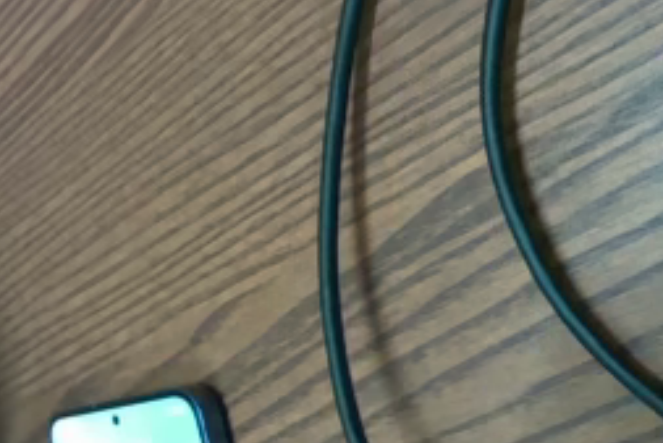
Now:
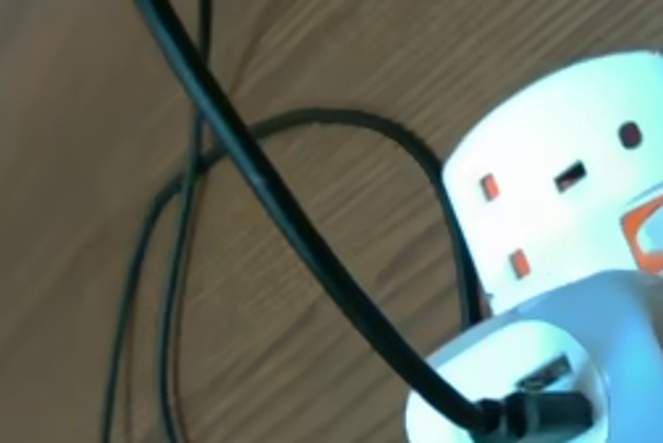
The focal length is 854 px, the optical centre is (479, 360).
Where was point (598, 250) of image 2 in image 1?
out of view
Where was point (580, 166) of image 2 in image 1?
out of view
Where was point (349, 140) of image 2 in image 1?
out of view
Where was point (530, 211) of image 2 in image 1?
out of view
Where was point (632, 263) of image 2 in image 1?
out of view
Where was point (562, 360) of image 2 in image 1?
out of view
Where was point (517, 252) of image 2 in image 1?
out of view
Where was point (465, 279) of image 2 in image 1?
out of view
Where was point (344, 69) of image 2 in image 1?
out of view
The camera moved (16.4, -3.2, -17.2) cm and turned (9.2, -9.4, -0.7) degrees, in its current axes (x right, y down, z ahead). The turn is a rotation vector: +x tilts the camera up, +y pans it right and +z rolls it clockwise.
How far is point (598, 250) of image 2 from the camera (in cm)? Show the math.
Match in image 1: out of view, so can't triangulate
Estimated depth: about 19.5 cm
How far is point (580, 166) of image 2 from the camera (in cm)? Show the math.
Match in image 1: out of view, so can't triangulate
Estimated depth: about 20.2 cm
